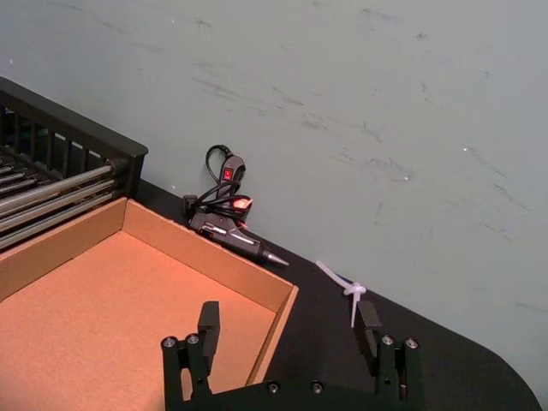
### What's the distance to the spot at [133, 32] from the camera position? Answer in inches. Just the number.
16.0

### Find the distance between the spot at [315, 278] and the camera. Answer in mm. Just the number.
413

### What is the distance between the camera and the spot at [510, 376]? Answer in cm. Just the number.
38.3

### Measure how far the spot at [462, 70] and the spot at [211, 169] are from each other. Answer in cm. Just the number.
29.6

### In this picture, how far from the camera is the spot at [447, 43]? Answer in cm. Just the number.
31.3

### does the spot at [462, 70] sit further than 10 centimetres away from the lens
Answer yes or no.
yes

